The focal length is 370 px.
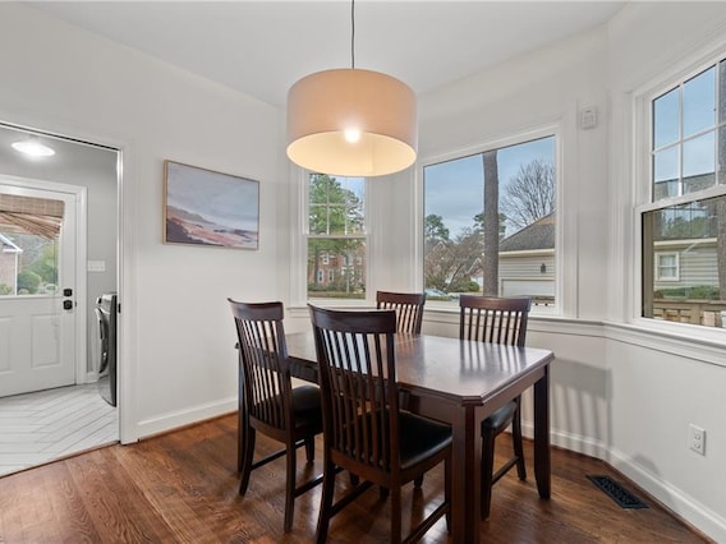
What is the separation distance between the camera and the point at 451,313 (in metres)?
2.98

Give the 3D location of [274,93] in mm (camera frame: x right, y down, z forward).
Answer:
(-776, -1558, 3218)

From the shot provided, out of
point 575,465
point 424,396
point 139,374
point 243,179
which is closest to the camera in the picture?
point 424,396

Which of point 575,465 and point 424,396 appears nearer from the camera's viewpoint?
point 424,396

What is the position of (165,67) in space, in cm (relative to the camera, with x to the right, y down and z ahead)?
(-147, -153, 276)

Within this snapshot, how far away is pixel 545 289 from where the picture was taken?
8.71ft

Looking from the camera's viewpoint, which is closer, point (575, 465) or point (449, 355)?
point (449, 355)

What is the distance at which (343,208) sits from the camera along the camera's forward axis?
3495 mm

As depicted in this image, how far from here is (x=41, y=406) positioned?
3.21 metres

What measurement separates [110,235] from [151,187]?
1808 millimetres

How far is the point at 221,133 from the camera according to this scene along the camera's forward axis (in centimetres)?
309

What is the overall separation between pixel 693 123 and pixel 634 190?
16.5 inches

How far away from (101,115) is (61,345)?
254 cm

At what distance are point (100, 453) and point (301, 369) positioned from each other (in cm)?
168

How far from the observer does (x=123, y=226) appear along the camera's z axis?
2.56 m

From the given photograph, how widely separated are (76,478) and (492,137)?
11.5 ft

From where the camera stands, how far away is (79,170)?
3.82m

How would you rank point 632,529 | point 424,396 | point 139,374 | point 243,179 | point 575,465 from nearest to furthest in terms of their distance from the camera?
point 424,396
point 632,529
point 575,465
point 139,374
point 243,179

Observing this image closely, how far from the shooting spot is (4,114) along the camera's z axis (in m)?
2.12

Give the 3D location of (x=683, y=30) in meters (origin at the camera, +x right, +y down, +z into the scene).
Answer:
(1.59, -1.20, 1.81)

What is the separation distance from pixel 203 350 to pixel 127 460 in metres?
0.88

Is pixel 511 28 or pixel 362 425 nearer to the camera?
pixel 362 425

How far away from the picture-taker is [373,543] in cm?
157
